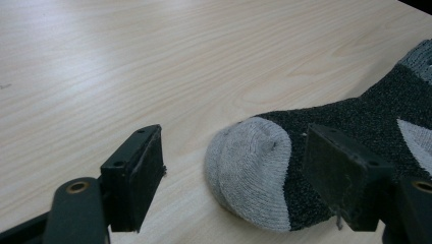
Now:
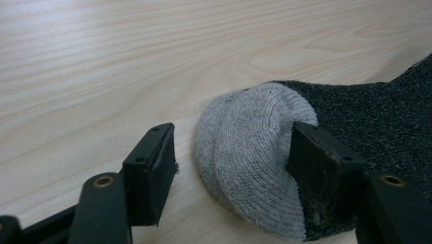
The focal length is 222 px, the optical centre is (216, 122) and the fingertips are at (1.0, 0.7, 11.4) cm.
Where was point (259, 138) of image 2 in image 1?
[244, 160]
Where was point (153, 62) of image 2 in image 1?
[168, 111]
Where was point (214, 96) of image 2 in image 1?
[216, 130]
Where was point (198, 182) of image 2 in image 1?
[210, 197]
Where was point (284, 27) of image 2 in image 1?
[270, 62]
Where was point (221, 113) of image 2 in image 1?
[221, 145]
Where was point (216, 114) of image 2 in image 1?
[217, 146]
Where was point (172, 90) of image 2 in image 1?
[185, 131]
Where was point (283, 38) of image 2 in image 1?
[269, 71]
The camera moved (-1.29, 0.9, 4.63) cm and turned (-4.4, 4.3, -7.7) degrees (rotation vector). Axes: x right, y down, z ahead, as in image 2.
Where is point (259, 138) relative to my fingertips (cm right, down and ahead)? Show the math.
Same point in image 1: (244, 160)
Lens distortion: small
Corrected for the turn = (244, 160) rotated by (4.4, -4.3, 7.7) degrees = (223, 145)
Shift in x = 223 − 259 = -36 px
Pixels from centre = 223 − 216 = 7 px
Depth = (focal length × move right − pixels from centre × move ahead) ÷ shift = (222 × (-1.29) − 7 × 4.63) ÷ (-36) = (-286.38 − 32.41) ÷ (-36) = -318.79 ÷ (-36) = 8.9 cm
Right of the camera = (x − centre x) × depth ÷ focal length = (259 − 216) × 8.9 ÷ 222 = 1.7 cm
Down from the camera = (y − centre y) × depth ÷ focal length = (138 − 122) × 8.9 ÷ 222 = 0.6 cm
Offset = (right, down, depth) − fingertips = (1.7, 0.6, 8.9) − (1.0, 0.7, 11.4) = (0.7, -0.1, -2.5) cm
Between the fingers? yes
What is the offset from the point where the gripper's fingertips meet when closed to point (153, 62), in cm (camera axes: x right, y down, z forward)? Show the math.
Same point in image 1: (168, 111)
Lens distortion: small
Corrected for the turn = (168, 111) rotated by (4.4, -4.3, 7.7) degrees = (153, 86)
Shift in y = 86 − 62 = 24 px
Pixels from centre = 86 − 122 = -36 px
Depth = (focal length × move down − pixels from centre × move ahead) ÷ shift = (222 × 0.9 − (-36) × 4.63) ÷ 24 = (199.8 − (-166.68)) ÷ 24 = 366.48 ÷ 24 = 15.3 cm
Right of the camera = (x − centre x) × depth ÷ focal length = (153 − 216) × 15.3 ÷ 222 = -4.3 cm
Down from the camera = (y − centre y) × depth ÷ focal length = (62 − 122) × 15.3 ÷ 222 = -4.1 cm
Offset = (right, down, depth) − fingertips = (-4.3, -4.1, 15.3) − (1.0, 0.7, 11.4) = (-5.3, -4.8, 3.9) cm
Between the fingers? no
